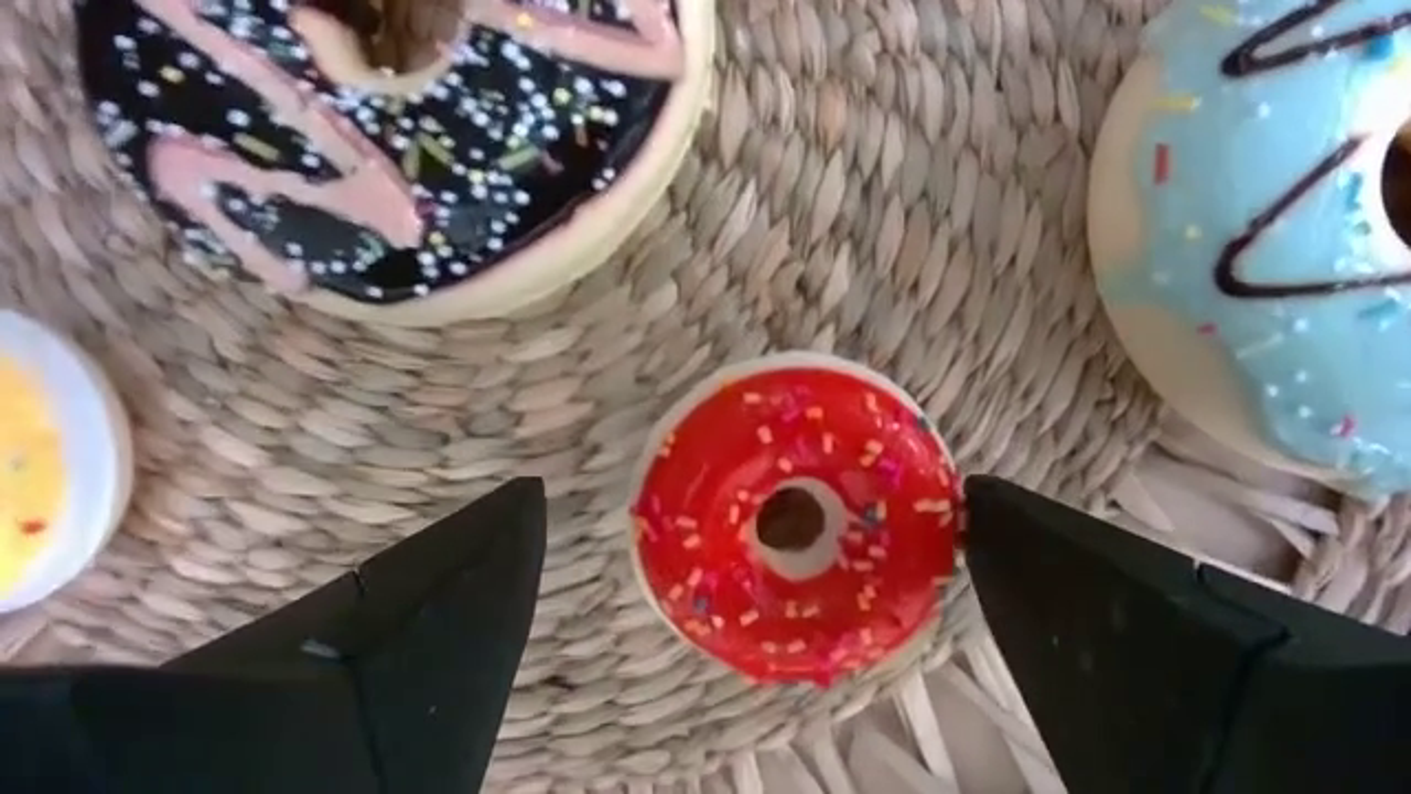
Tell me how wide the small red donut located at (796, 499) is. [cm]
4.5
what is distance of the mint-iced donut located at (1251, 256) to the camera
[cm]
8.9
